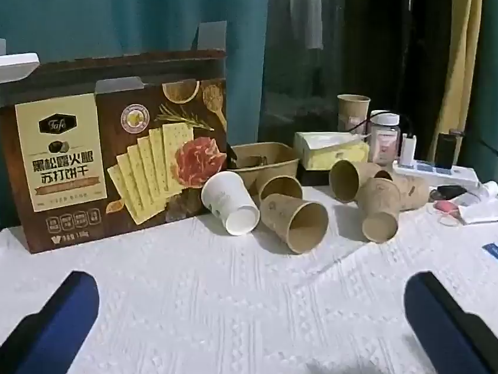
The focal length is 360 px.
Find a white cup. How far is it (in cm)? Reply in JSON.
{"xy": [229, 205], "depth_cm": 51.8}
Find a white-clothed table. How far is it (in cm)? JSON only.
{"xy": [231, 345], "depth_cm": 33.3}
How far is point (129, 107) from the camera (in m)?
0.466
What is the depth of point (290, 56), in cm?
151.5
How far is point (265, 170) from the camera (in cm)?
63.5
